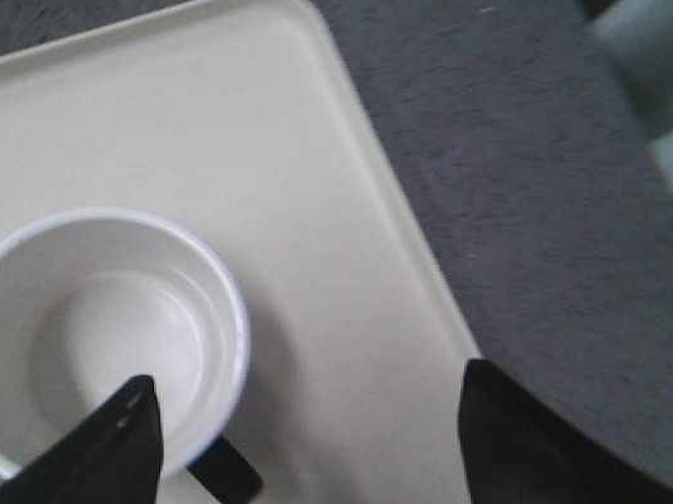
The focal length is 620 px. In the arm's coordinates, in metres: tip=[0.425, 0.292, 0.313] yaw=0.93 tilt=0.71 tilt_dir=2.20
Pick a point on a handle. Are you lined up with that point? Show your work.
Handle: pixel (220, 469)
Going straight down, the gripper lands at: (220, 437)
Error right in the image ≈ -0.004 m
Error up in the image ≈ -0.012 m
Image right, in the arm's axes = (cos(yaw), sin(yaw)) = (cos(0.93), sin(0.93)) = (0.598, 0.802)
Image up, in the arm's axes = (-sin(yaw), cos(yaw)) = (-0.802, 0.598)
Move = error right × image right + error up × image up = -0.004 × (0.598, 0.802) + (-0.012) × (-0.802, 0.598) = (0.007, -0.010) m
New position = tip + move = (0.425, 0.292) + (0.007, -0.010) = (0.432, 0.282) m
Length of the move = √(0.007² + (-0.010)²) = 0.012 m
Lined up (within 0.02 m)? 0.012 < 0.02, so yes
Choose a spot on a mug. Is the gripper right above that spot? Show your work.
Mug: pixel (98, 297)
Going straight down, the gripper lands at: (220, 437)
Error right in the image ≈ -0.058 m
Error up in the image ≈ 0.063 m
Image right, in the arm's axes = (cos(yaw), sin(yaw)) = (cos(0.93), sin(0.93)) = (0.598, 0.802)
Image up, in the arm's axes = (-sin(yaw), cos(yaw)) = (-0.802, 0.598)
Move = error right × image right + error up × image up = -0.058 × (0.598, 0.802) + 0.063 × (-0.802, 0.598) = (-0.085, -0.009) m
New position = tip + move = (0.425, 0.292) + (-0.085, -0.009) = (0.340, 0.283) m
Length of the move = √((-0.085)² + (-0.009)²) = 0.085 m
Lined up (within 0.02 m)? 0.085 ≥ 0.02, so no
